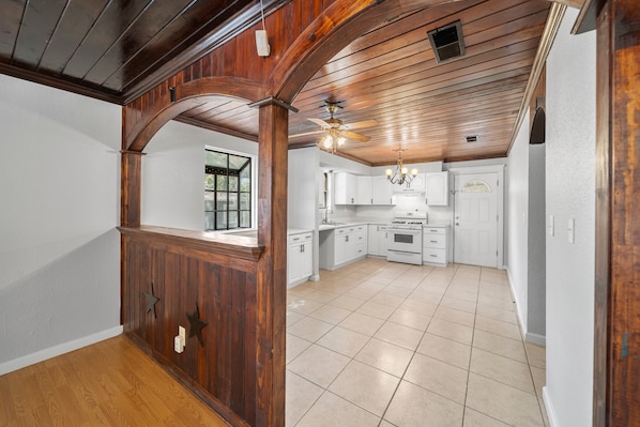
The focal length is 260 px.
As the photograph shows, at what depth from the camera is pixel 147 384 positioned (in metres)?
1.98

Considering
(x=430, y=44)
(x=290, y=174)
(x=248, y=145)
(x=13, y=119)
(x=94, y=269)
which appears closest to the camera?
(x=430, y=44)

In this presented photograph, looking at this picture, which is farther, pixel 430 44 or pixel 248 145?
pixel 248 145

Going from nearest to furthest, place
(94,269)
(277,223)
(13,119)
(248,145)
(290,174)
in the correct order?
1. (277,223)
2. (13,119)
3. (94,269)
4. (248,145)
5. (290,174)

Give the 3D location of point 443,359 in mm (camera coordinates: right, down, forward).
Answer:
(1087, 1274, 2292)

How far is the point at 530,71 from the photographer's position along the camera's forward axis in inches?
79.5

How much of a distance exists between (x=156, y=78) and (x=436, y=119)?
9.80 feet

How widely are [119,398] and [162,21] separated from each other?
2.51 metres

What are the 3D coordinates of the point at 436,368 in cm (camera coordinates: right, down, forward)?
(96, 128, 216)

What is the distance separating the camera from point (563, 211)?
136cm

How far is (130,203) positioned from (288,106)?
2225mm

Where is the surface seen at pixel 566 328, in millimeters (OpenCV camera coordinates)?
(1248, 577, 1313)

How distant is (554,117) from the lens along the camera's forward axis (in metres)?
1.53

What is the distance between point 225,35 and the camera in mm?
1546

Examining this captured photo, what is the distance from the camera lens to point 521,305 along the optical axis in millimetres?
2943

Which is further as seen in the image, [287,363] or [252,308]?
[287,363]

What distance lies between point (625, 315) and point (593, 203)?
55 cm

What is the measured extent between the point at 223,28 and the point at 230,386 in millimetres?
2192

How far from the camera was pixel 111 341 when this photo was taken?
2.56 meters

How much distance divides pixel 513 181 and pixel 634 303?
4010 millimetres

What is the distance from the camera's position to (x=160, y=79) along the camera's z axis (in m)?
2.10

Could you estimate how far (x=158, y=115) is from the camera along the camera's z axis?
2154 mm

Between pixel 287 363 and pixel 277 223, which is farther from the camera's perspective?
pixel 287 363
